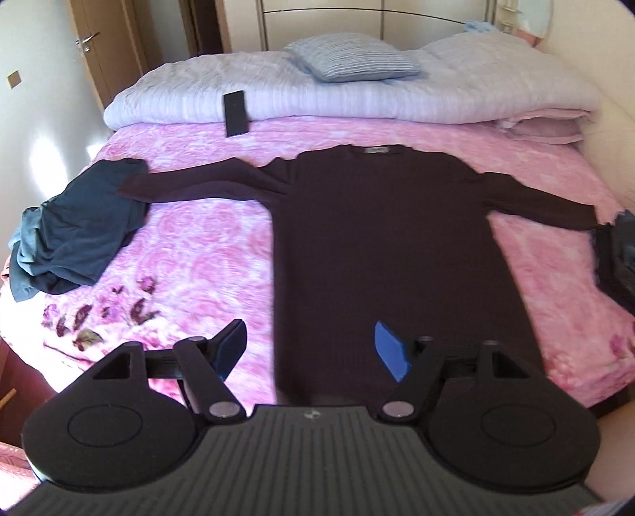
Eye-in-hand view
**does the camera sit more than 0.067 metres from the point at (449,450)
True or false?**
false

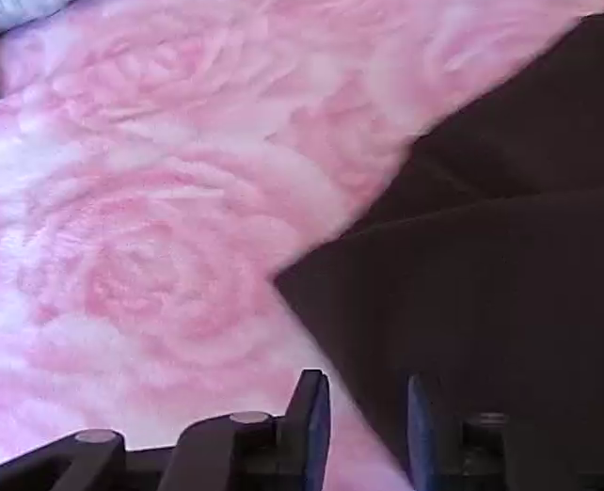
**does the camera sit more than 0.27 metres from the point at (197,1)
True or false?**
true

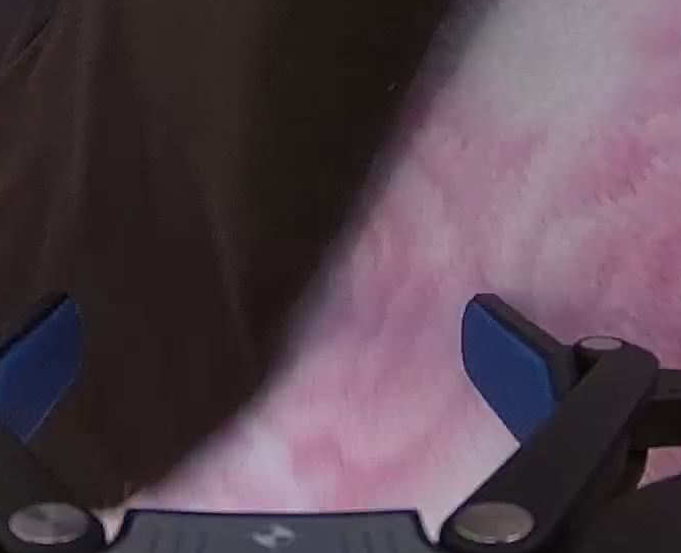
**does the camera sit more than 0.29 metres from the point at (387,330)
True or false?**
false

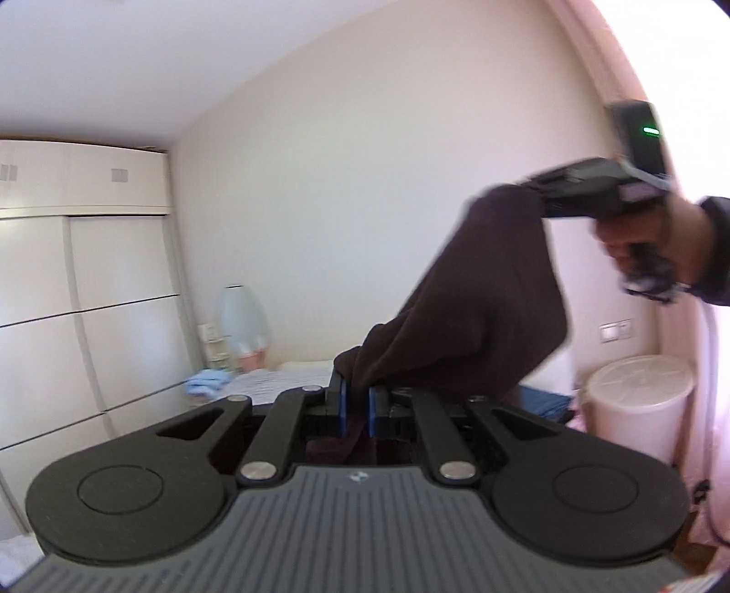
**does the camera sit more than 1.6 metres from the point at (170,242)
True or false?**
true

